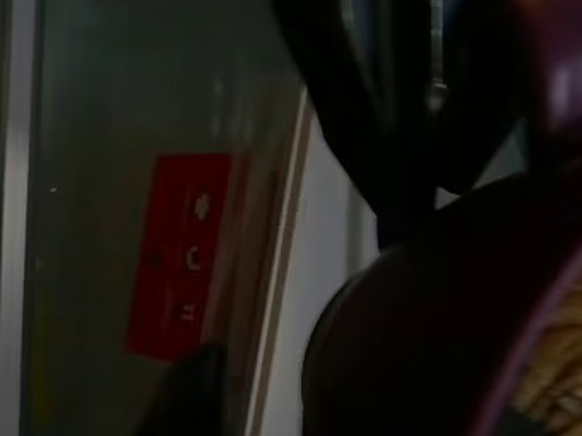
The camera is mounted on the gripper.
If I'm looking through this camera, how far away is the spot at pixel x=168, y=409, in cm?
Maybe 8.3 cm.

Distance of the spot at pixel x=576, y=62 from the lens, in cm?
I'd say 8.0 cm.

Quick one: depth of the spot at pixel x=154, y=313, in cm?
About 35.1 cm.

